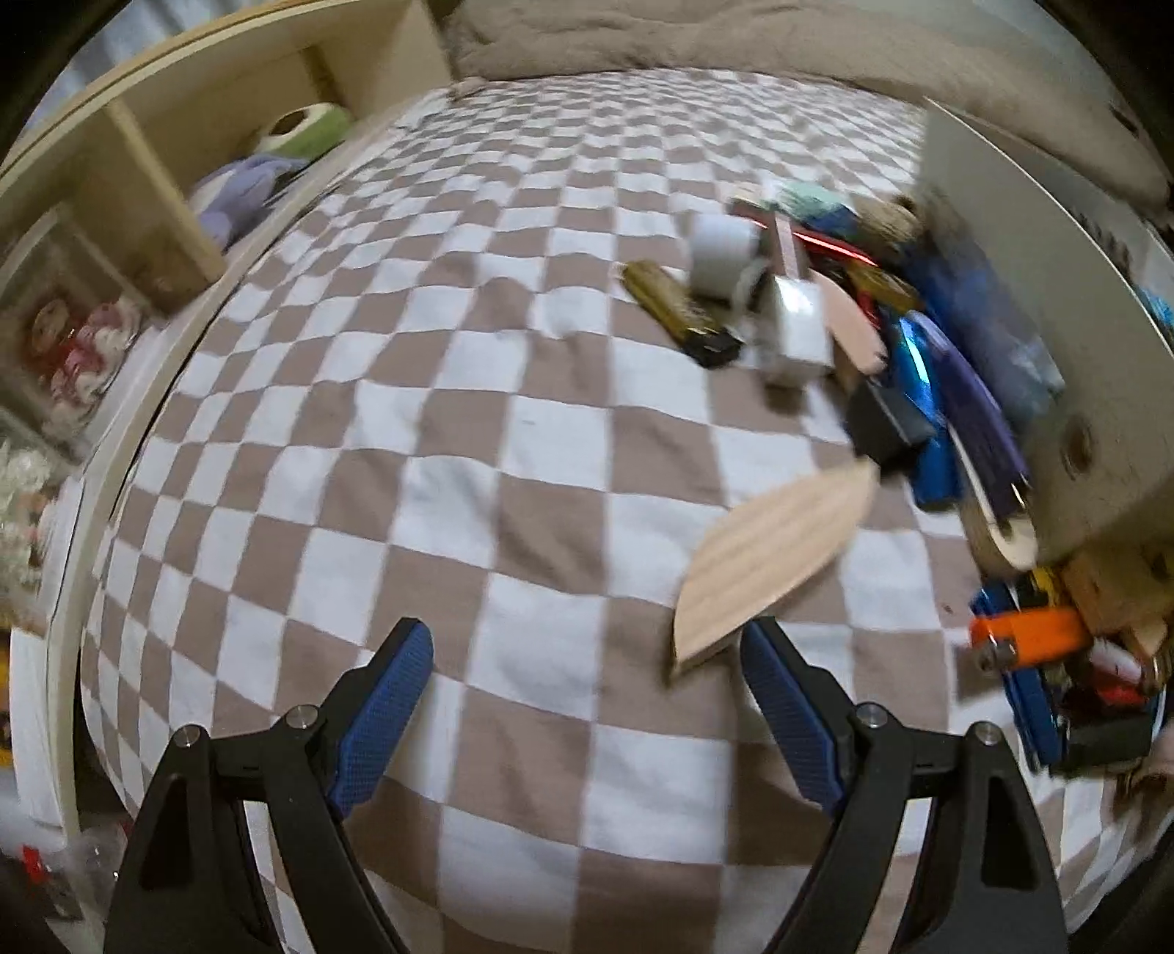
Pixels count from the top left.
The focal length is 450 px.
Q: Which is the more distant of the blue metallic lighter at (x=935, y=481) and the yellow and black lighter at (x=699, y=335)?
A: The yellow and black lighter.
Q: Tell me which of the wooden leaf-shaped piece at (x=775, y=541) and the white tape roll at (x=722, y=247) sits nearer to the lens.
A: The wooden leaf-shaped piece.
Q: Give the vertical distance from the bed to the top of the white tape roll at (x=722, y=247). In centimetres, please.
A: Around 3.8 cm.
